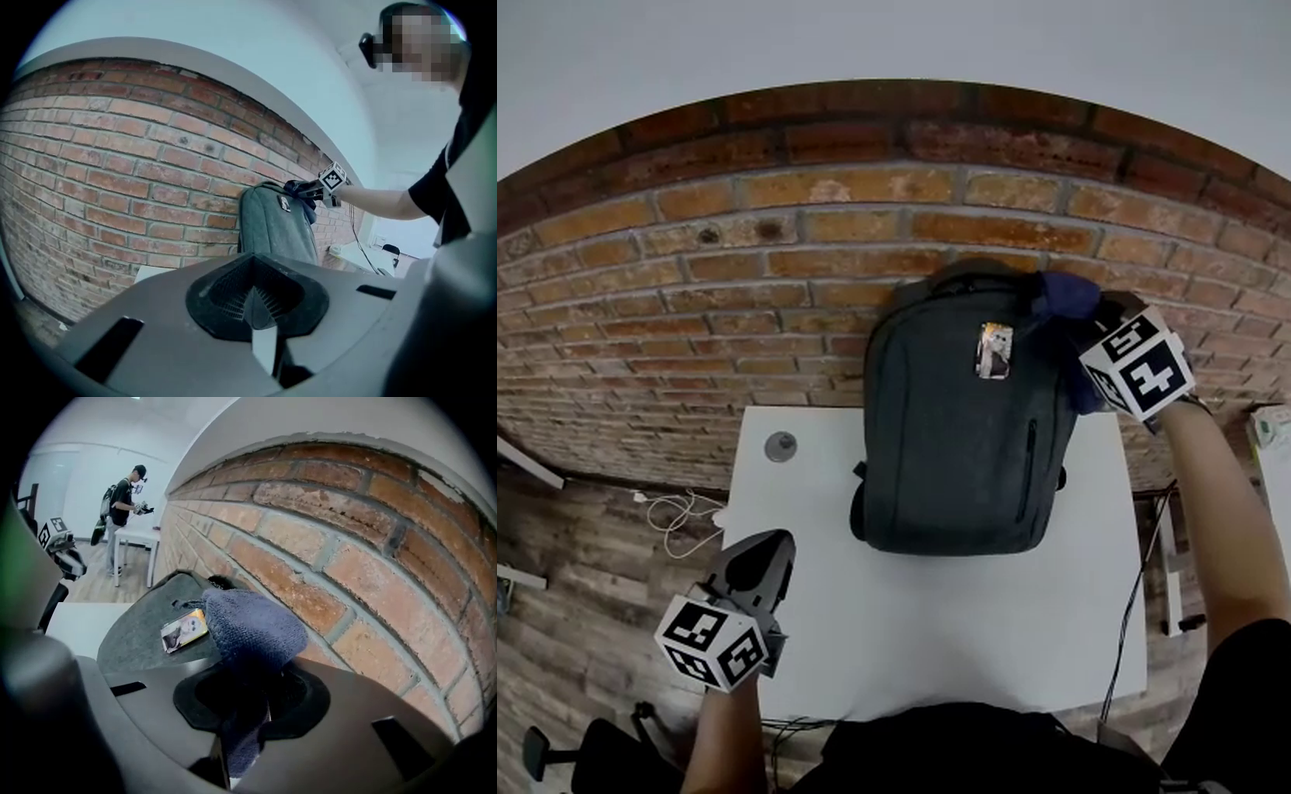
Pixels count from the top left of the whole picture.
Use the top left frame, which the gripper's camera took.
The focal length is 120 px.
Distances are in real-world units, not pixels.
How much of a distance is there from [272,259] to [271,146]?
456 mm

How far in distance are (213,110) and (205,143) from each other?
0.12 meters

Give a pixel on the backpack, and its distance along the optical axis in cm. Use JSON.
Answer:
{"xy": [275, 225], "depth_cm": 30.1}

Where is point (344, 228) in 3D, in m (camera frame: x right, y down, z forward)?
(1.015, 0.345, 1.031)

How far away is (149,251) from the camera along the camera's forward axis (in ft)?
0.96

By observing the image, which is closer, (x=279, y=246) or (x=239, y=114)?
(x=279, y=246)

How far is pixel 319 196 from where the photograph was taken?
0.40 metres

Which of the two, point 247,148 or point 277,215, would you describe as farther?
point 247,148

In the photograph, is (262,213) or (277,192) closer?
(262,213)

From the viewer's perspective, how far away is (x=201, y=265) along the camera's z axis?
83 millimetres

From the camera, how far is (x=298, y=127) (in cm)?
44.3

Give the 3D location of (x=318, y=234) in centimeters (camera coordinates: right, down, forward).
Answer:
(48.3, 26.6, 73.9)

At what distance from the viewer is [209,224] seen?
1.254 ft

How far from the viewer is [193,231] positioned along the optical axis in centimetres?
35.8

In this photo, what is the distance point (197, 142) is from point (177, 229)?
0.940 ft

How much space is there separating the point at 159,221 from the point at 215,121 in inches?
14.61

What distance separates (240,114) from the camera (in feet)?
1.23

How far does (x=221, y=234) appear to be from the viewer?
40.6 centimetres
